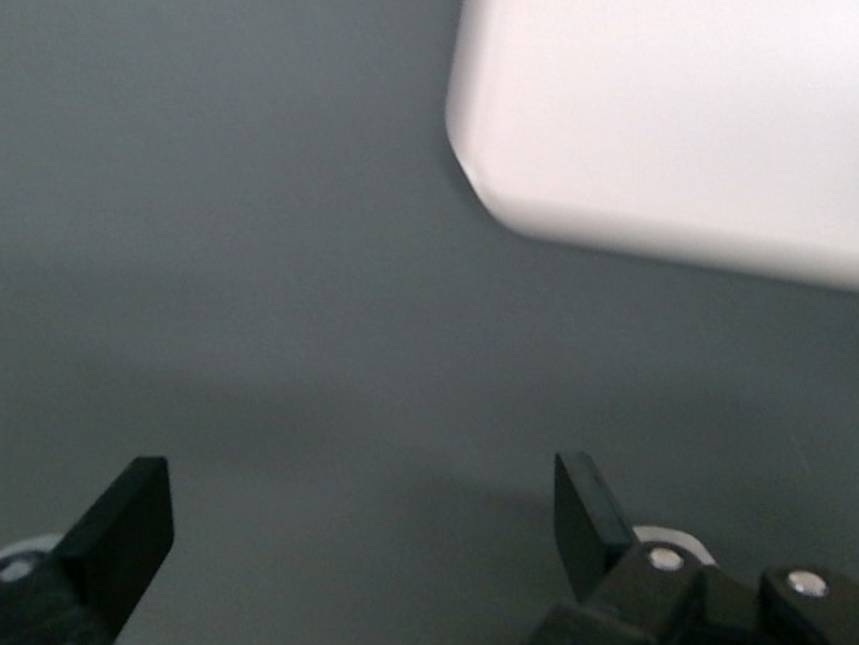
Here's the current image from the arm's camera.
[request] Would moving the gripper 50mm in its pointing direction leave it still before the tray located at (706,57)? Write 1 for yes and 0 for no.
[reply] 1
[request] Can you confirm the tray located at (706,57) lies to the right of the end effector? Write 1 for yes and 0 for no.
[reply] 1
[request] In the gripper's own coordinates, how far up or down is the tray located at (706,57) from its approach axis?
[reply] 133mm up
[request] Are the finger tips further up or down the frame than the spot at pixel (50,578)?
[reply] up
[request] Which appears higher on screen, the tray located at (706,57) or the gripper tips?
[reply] the tray located at (706,57)
